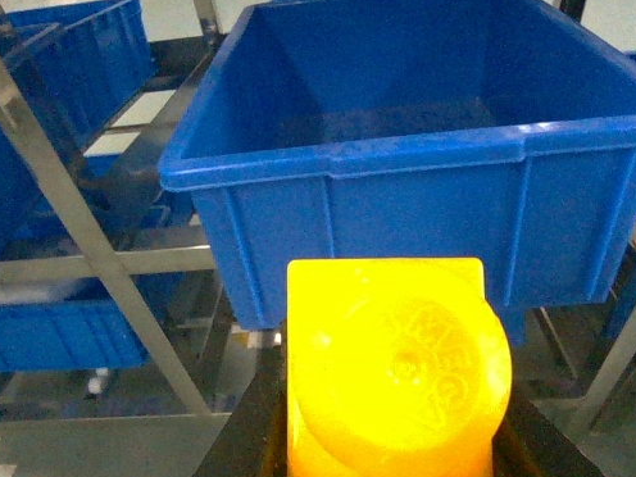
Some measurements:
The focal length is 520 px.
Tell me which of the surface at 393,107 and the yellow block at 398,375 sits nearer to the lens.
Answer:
Closer: the yellow block at 398,375
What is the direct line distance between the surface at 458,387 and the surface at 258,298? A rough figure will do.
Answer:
Approximately 35 cm.
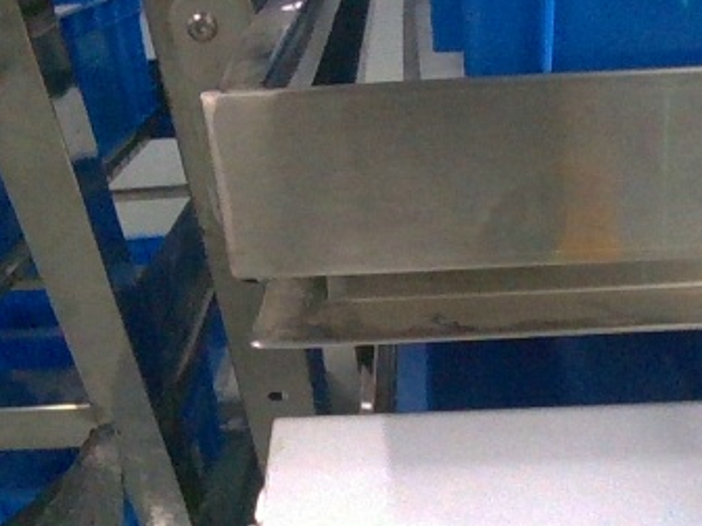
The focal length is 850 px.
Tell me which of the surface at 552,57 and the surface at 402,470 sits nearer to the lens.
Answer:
Closer: the surface at 552,57
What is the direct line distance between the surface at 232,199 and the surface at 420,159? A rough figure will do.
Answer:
Approximately 7 cm.
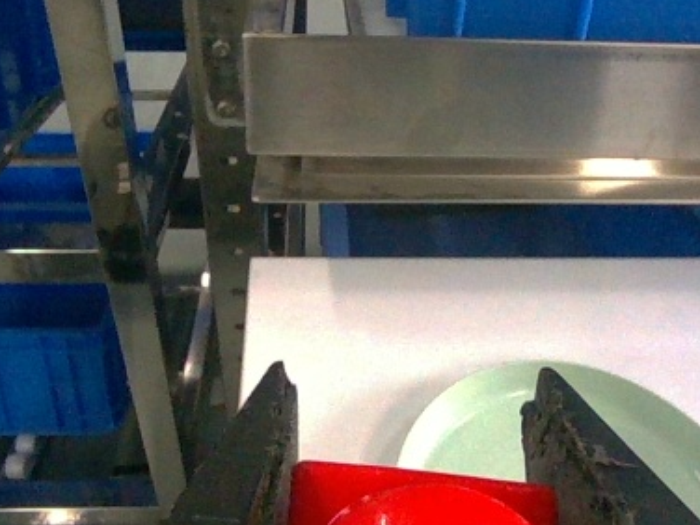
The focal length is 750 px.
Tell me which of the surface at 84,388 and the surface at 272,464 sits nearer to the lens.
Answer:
Closer: the surface at 272,464
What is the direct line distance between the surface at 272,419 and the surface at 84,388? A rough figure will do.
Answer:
Approximately 90 cm.
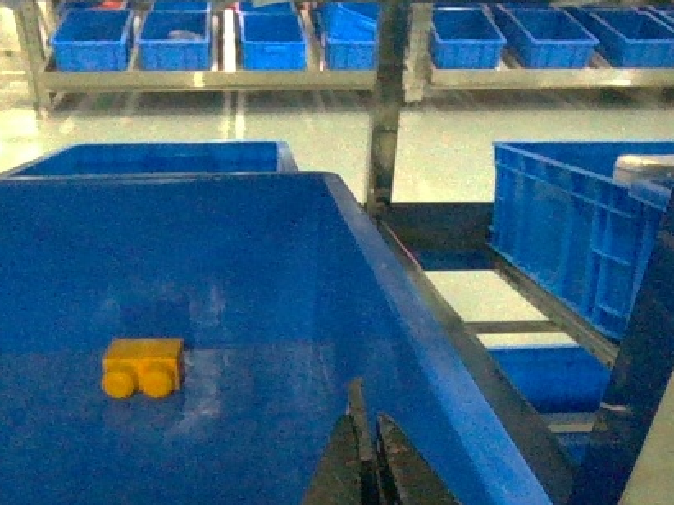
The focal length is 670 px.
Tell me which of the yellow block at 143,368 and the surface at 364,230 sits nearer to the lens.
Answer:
Closer: the surface at 364,230
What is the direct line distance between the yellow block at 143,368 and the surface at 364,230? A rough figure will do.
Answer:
Approximately 24 cm.
